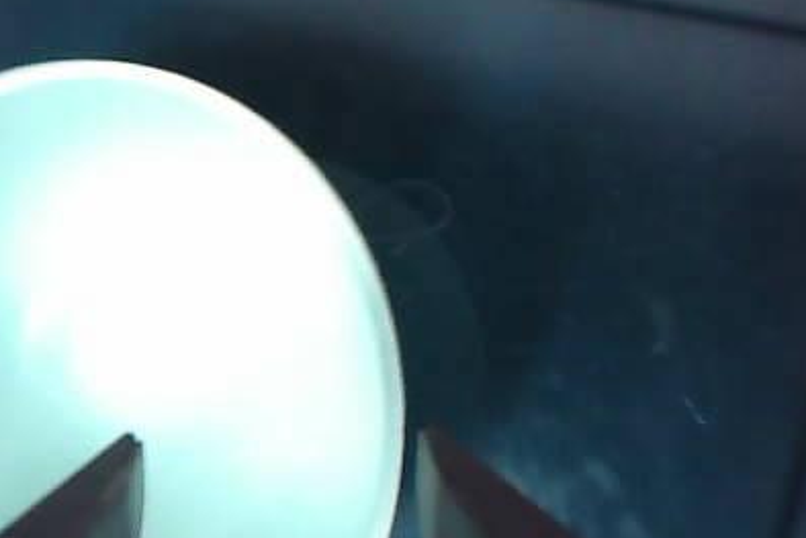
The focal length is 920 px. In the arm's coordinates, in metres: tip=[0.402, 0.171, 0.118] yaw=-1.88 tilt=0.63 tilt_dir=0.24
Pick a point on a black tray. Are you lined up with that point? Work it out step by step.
Black tray: at (620, 166)
Where the gripper would land if lowered straight down: (352, 448)
Offset right in the picture ≈ 0.044 m
Offset up in the picture ≈ 0.055 m
Picture right, in the arm's axes = (cos(yaw), sin(yaw)) = (cos(-1.88), sin(-1.88)) = (-0.304, -0.953)
Picture up, in the arm's axes = (-sin(yaw), cos(yaw)) = (0.953, -0.304)
Move = offset right × picture right + offset up × picture up = 0.044 × (-0.304, -0.953) + 0.055 × (0.953, -0.304) = (0.039, -0.059) m
Goal = tip + move = (0.402, 0.171) + (0.039, -0.059) = (0.441, 0.112) m
Distance to move = √(0.039² + (-0.059)²) = 0.071 m
Lined up (within 0.02 m)? 0.071 ≥ 0.02, so no
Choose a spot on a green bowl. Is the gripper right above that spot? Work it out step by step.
Green bowl: at (84, 252)
Where the gripper would land if lowered straight down: (352, 448)
Offset right in the picture ≈ -0.068 m
Offset up in the picture ≈ 0.039 m
Picture right, in the arm's axes = (cos(yaw), sin(yaw)) = (cos(-1.88), sin(-1.88)) = (-0.304, -0.953)
Picture up, in the arm's axes = (-sin(yaw), cos(yaw)) = (0.953, -0.304)
Move = offset right × picture right + offset up × picture up = -0.068 × (-0.304, -0.953) + 0.039 × (0.953, -0.304) = (0.058, 0.053) m
Goal = tip + move = (0.402, 0.171) + (0.058, 0.053) = (0.460, 0.224) m
Distance to move = √(0.058² + 0.053²) = 0.079 m
Lined up (within 0.02 m)? 0.079 ≥ 0.02, so no
